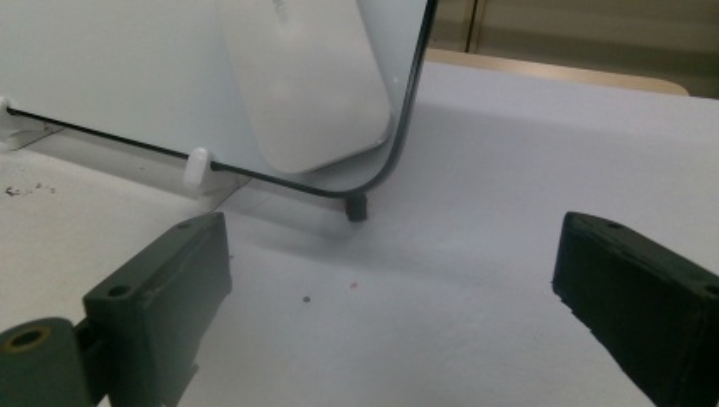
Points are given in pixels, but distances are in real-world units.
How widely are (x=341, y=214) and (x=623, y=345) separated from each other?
0.494ft

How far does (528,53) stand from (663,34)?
397 mm

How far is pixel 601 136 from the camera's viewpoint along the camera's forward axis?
270 mm

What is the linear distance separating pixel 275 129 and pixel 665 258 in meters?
0.141

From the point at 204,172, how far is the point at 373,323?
11.6cm

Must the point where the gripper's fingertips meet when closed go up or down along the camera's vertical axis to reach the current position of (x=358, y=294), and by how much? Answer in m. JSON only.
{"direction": "down", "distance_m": 0.035}

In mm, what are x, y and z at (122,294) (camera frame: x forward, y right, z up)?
(62, -40, -15)

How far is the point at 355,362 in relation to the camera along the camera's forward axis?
0.145 meters

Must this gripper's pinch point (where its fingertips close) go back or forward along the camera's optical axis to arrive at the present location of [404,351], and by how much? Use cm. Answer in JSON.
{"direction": "forward", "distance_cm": 3.6}

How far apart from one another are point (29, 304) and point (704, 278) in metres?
0.231

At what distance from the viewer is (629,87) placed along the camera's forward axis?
1.221 feet

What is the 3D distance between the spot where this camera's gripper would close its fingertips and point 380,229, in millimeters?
87

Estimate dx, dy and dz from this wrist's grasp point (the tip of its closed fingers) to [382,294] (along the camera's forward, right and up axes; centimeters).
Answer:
(5.6, 0.2, -3.5)

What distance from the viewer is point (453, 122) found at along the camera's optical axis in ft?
0.936

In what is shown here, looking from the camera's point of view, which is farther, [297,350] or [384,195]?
[384,195]

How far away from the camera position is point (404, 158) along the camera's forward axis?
249 millimetres

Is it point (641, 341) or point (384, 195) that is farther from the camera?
point (384, 195)

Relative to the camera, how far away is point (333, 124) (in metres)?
0.159

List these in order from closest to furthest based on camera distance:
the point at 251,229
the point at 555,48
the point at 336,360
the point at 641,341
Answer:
the point at 641,341
the point at 336,360
the point at 251,229
the point at 555,48

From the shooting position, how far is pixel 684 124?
28.4 centimetres

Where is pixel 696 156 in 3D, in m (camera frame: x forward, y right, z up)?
(0.252, 0.232, 0.032)

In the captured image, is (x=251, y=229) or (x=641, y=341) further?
(x=251, y=229)

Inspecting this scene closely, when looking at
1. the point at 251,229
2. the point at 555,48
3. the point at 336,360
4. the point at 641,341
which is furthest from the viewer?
the point at 555,48

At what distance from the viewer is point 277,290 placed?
0.170 meters

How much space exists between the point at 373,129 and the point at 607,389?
13.5 cm

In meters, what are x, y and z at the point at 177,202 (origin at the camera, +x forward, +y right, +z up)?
(0.215, -0.106, 0.000)

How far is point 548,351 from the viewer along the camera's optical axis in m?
0.148
